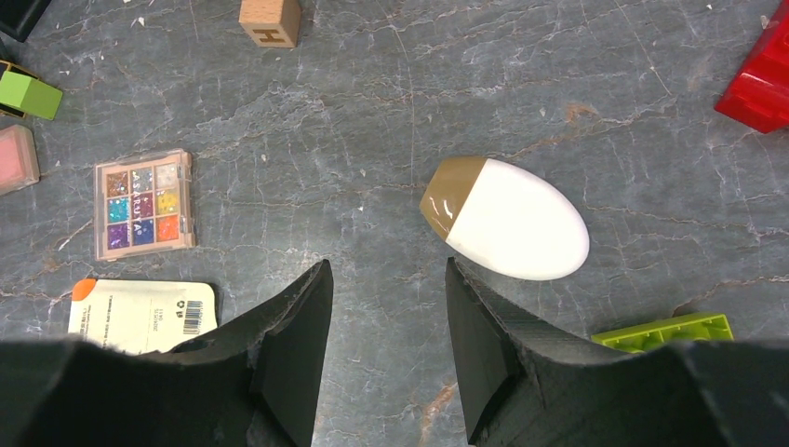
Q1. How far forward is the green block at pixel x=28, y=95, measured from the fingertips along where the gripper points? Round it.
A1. The green block at pixel x=28, y=95 is 18 centimeters ahead.

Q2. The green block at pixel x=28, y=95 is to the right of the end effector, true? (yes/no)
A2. no

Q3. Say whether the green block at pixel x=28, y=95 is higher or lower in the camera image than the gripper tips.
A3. The green block at pixel x=28, y=95 is higher in the camera image.

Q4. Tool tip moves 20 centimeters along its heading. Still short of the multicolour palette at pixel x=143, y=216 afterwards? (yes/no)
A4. no

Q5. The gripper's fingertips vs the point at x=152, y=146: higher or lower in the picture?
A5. In the picture, the gripper's fingertips appear lower than the point at x=152, y=146.

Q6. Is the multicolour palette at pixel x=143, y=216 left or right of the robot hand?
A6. Left!

